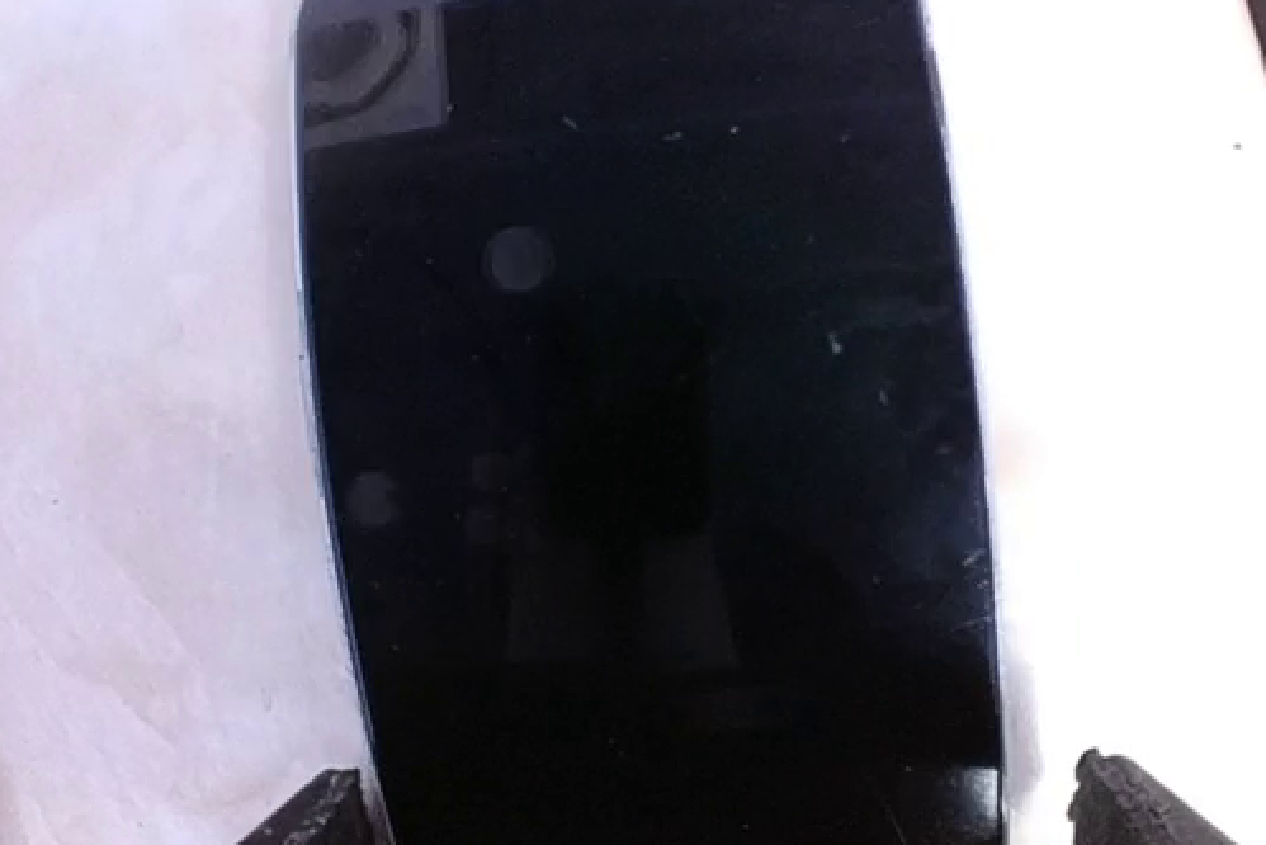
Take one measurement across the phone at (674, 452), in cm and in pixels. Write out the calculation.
Real span ≈ 6.9 cm
Edge pixels: (325, 484), (977, 425)
Span in the image = √((977 - 325)² + (484 - 425)²) = 655 px
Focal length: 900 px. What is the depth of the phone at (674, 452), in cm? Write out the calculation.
Depth = focal length × real span / span in the image = 900 × 6.9 / 655 = 9.5 cm
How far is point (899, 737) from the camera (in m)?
0.09
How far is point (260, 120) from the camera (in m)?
0.09
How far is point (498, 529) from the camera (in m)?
0.09
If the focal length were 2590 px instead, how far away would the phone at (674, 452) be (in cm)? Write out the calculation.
Depth = focal length × real span / span in the image = 2590 × 6.9 / 655 = 27.3 cm
